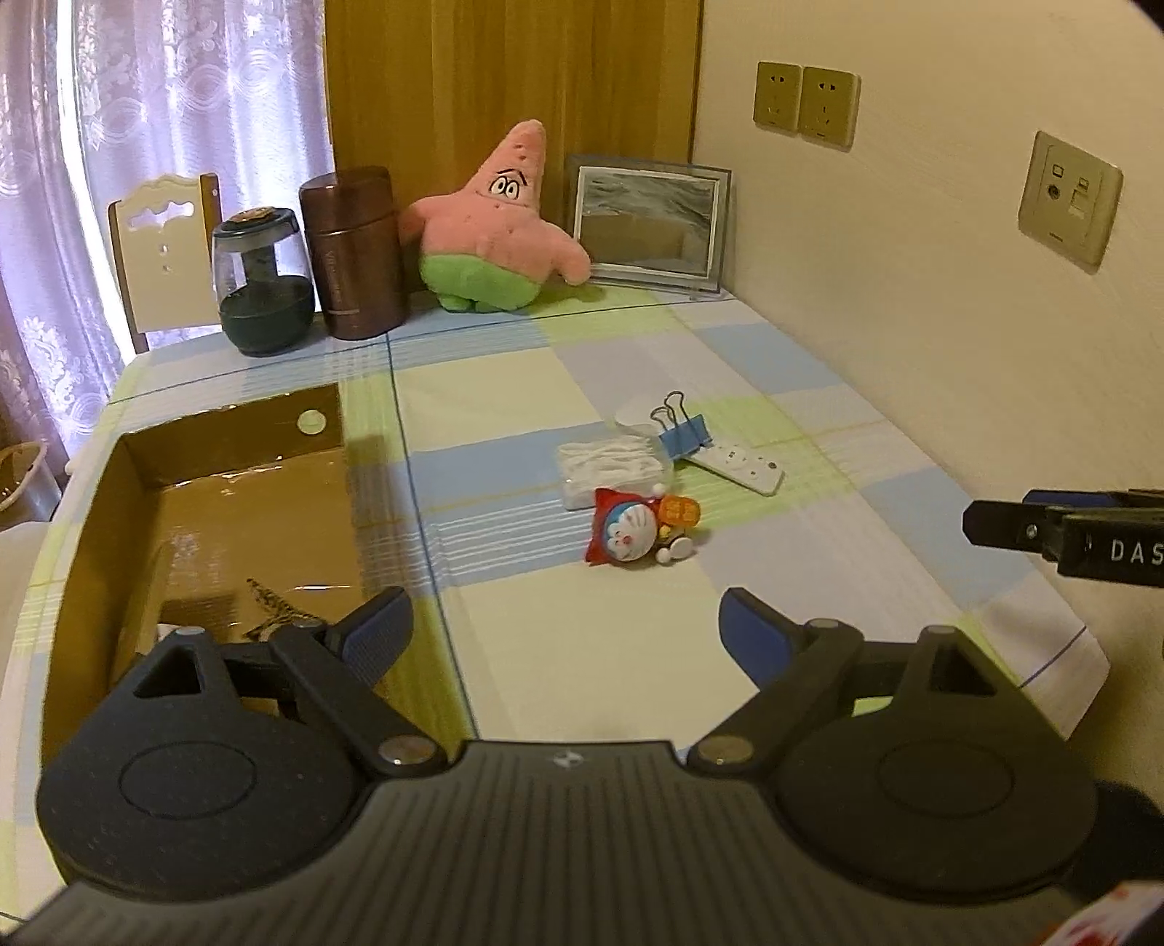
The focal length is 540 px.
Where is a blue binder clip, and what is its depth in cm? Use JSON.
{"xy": [684, 435], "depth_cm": 42.3}
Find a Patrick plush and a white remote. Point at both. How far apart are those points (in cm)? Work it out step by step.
Patrick plush: pixel (487, 247), depth ≈ 56.9 cm
White remote: pixel (733, 461), depth ≈ 42.4 cm
Offset across the image ≈ 32.7 cm
Depth offset = 56.9 - 42.4 = 14.5 cm
Total distance = √(offset across the image² + depth offset²) = √(32.7² + 14.5²) = 35.8 cm
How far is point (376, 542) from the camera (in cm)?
37.3
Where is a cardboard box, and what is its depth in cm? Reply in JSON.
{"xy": [212, 501], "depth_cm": 38.6}
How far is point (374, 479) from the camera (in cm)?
42.4
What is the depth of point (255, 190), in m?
1.186
